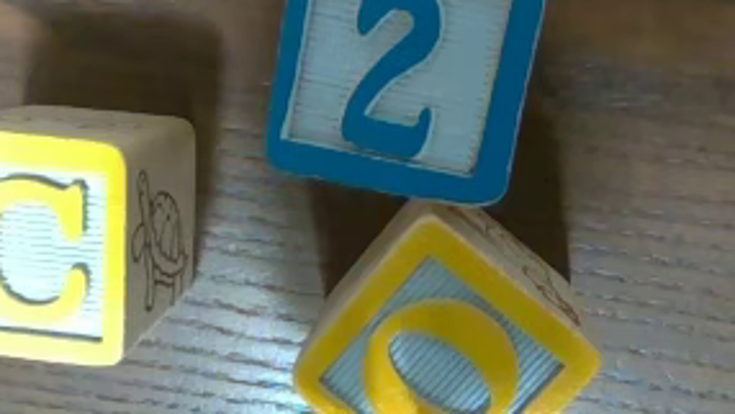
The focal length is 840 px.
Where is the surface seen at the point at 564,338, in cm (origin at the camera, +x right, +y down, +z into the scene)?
(2.4, 1.6, 10.3)

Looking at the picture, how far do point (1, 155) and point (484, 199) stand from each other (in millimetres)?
60

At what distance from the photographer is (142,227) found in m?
0.112

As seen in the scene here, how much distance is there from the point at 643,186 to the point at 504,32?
4.5 cm

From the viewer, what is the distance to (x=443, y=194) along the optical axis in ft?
0.332

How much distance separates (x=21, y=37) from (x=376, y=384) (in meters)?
0.079

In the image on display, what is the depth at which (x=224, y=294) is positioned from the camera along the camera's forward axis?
13.9 cm

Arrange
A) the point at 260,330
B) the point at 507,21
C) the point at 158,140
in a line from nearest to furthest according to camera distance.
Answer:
the point at 507,21
the point at 158,140
the point at 260,330

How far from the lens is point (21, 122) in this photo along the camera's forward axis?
11.4 centimetres

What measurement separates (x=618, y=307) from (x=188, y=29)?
0.264ft

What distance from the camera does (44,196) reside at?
0.106 m

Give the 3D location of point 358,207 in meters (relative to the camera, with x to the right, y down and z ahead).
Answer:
(-0.001, 0.000, 0.133)

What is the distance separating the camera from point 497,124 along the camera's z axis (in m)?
0.099

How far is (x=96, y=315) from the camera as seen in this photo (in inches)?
4.28

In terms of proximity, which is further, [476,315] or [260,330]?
[260,330]

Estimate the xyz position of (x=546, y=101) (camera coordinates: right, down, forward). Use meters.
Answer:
(0.027, -0.016, 0.127)

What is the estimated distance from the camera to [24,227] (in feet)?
0.351

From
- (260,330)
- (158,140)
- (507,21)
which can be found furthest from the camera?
(260,330)

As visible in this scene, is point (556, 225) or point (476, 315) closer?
point (476, 315)

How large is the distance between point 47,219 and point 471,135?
5.4 cm

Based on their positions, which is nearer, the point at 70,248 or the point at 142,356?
the point at 70,248

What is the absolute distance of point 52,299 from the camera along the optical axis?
109 mm

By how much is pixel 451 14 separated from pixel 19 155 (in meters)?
0.056
